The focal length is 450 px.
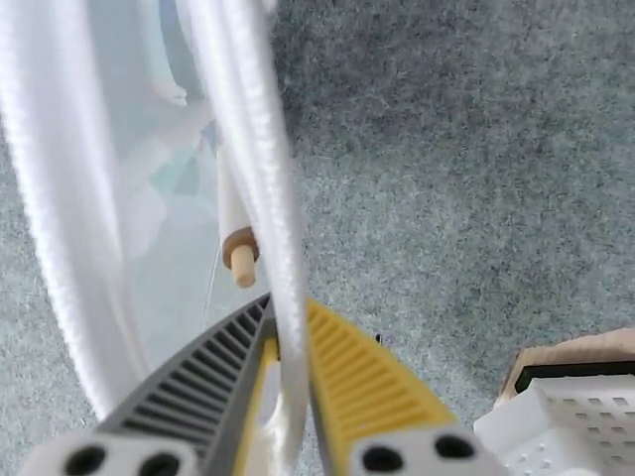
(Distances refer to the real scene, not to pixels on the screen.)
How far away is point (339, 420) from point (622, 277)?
0.23 metres

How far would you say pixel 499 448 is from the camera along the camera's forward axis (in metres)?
0.21

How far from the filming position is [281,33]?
0.27m

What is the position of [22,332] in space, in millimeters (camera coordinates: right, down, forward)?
(-230, 82, 367)

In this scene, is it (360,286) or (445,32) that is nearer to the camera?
(445,32)

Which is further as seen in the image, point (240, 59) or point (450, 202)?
point (450, 202)

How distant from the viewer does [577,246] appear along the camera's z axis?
0.23 meters

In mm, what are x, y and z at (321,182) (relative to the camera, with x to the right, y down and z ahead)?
(10, -30, 271)

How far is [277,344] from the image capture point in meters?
0.09

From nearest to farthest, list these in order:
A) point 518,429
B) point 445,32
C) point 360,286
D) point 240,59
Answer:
point 240,59, point 518,429, point 445,32, point 360,286

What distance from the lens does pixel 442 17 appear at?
0.791ft

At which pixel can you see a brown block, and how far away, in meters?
(585, 350), 0.238 meters

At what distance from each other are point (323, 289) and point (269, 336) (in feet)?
0.63

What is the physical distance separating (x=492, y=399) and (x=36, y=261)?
0.34 metres

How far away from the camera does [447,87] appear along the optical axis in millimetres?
244

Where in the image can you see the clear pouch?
(140, 209)

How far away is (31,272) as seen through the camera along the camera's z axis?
1.174ft

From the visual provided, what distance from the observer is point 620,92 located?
220mm

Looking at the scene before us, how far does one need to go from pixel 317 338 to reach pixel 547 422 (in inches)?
7.08
